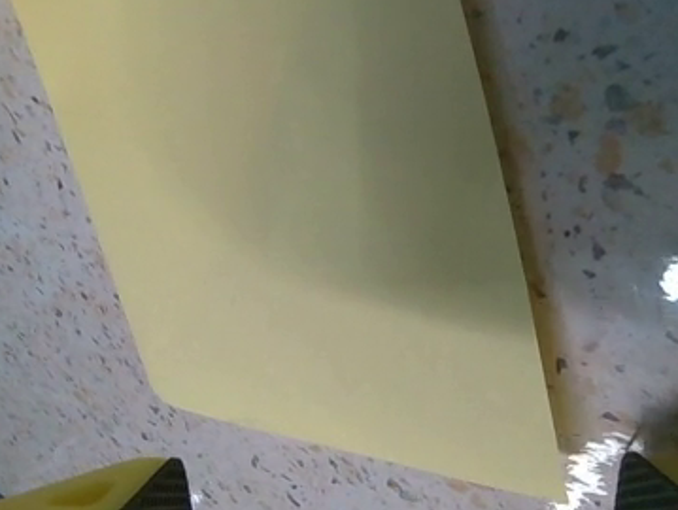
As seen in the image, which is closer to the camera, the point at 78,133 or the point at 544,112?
the point at 544,112

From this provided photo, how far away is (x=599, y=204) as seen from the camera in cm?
8.0

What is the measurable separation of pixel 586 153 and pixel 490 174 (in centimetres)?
1.3

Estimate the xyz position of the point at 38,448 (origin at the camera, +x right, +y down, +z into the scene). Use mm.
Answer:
(-107, 69, 275)

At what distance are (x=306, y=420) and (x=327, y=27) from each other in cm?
7.9

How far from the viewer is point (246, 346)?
145 mm

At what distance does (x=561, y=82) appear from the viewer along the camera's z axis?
0.076m

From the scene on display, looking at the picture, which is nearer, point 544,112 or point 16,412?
point 544,112

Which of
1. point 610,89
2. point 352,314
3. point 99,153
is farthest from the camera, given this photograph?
point 99,153

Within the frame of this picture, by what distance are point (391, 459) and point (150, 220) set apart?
6.4 centimetres

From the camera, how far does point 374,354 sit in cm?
12.0

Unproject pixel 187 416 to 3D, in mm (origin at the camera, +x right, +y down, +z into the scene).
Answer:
(-35, 38, 179)

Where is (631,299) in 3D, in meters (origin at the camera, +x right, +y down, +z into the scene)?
(0.034, 0.005, 0.083)

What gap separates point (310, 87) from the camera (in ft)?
0.329

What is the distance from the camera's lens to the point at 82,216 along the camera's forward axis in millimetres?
163

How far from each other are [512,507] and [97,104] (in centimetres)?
10.0

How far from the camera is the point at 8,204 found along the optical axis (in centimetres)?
18.6

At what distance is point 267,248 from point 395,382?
0.031 m

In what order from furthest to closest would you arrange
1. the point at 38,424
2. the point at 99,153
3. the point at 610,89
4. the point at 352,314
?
the point at 38,424 → the point at 99,153 → the point at 352,314 → the point at 610,89

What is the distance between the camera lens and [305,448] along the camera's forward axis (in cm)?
14.9

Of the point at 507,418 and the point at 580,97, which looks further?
the point at 507,418

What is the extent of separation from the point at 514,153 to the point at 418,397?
4.9cm

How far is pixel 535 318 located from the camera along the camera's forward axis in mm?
94
